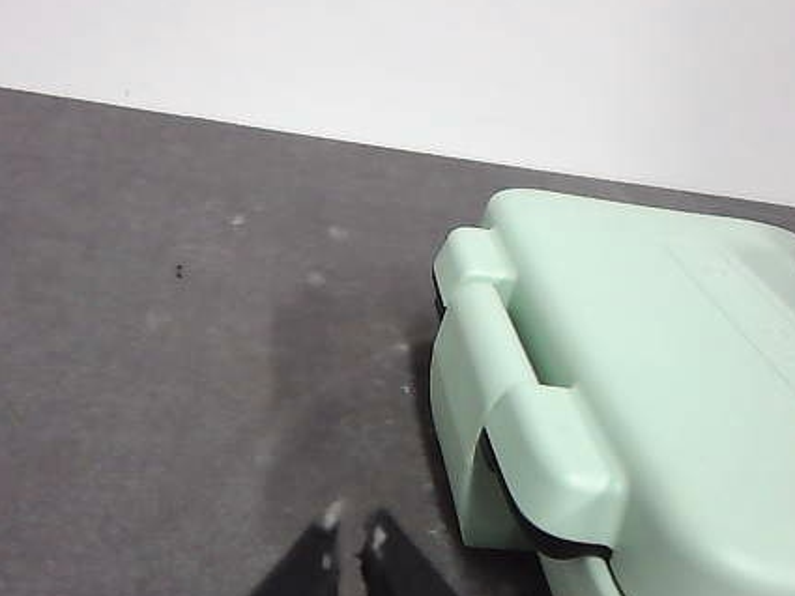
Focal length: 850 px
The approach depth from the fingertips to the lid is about 118 mm.
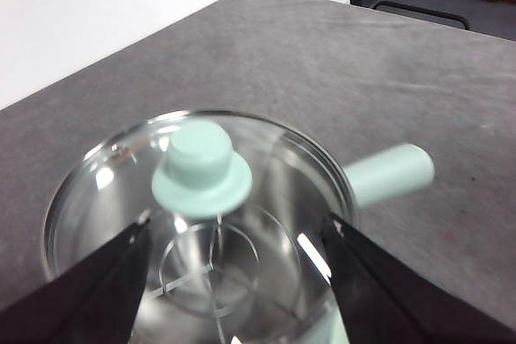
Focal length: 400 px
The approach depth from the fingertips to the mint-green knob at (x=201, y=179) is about 60 mm.
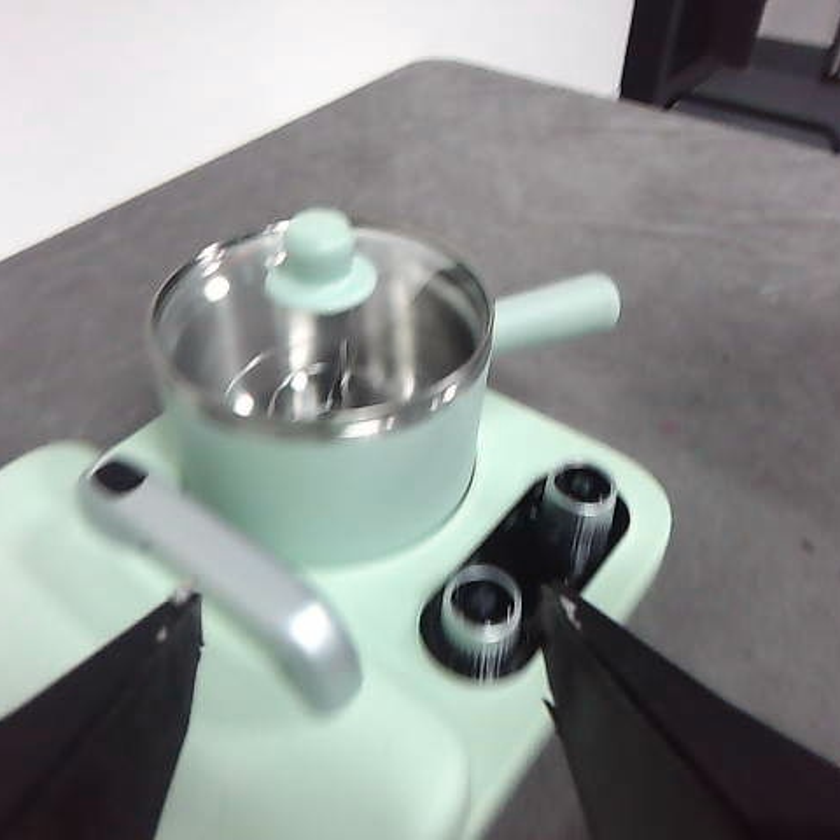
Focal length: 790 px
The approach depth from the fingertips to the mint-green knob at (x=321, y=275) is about 233 mm.
